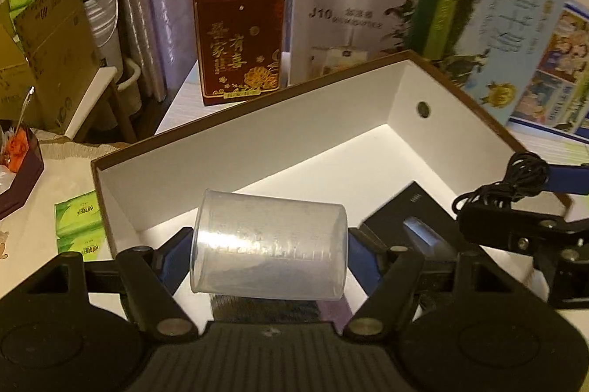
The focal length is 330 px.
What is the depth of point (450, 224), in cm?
27.2
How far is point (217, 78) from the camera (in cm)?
40.6
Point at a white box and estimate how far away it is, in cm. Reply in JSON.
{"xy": [350, 7], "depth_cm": 31.6}
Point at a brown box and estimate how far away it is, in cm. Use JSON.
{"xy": [238, 19], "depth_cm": 35.3}
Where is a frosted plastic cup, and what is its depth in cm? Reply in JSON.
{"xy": [256, 246], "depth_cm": 13.5}
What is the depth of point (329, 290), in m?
0.128
